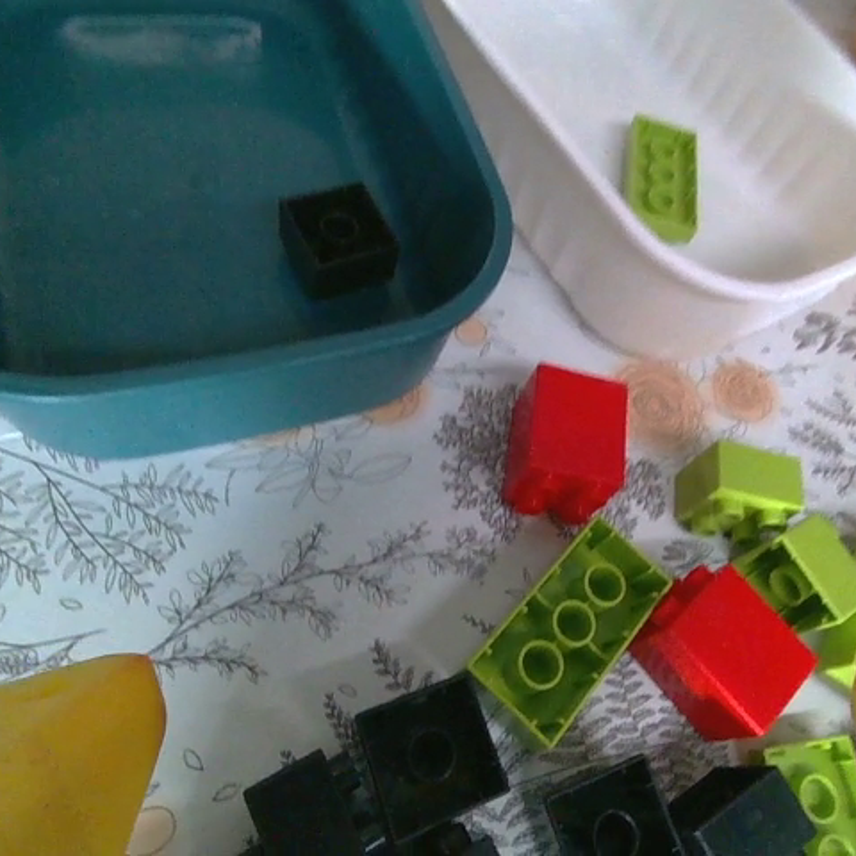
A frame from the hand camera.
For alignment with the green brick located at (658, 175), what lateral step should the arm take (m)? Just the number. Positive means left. -0.072
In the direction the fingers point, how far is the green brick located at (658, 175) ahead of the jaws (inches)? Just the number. 10.4
